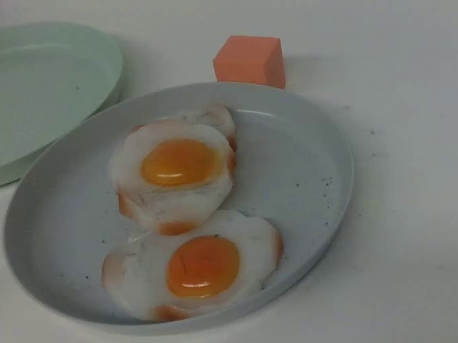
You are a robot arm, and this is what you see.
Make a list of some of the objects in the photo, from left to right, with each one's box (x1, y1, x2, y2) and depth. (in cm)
gray plate: [4, 83, 353, 335]; 35.0 cm
fried egg: [101, 210, 283, 322]; 29.6 cm
fried egg: [109, 105, 235, 235]; 33.0 cm
orange block: [213, 35, 285, 89]; 38.3 cm

